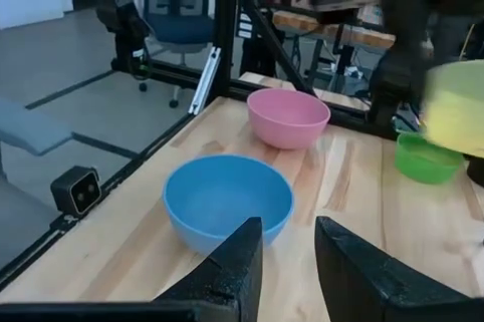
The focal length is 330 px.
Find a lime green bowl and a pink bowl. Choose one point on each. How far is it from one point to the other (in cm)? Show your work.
Lime green bowl: pixel (430, 164), depth ≈ 55.6 cm
Pink bowl: pixel (282, 130), depth ≈ 54.7 cm
Offset in the image plane ≈ 25.8 cm
Depth offset = 55.6 − 54.7 = 0.9 cm
Distance = √(offset in the image plane² + depth offset²) = √(25.8² + 0.9²) = 25.8 cm
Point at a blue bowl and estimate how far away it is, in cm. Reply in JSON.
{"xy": [227, 189], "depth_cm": 44.7}
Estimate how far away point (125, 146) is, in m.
2.03
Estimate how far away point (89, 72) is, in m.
2.88
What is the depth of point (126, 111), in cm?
238.9
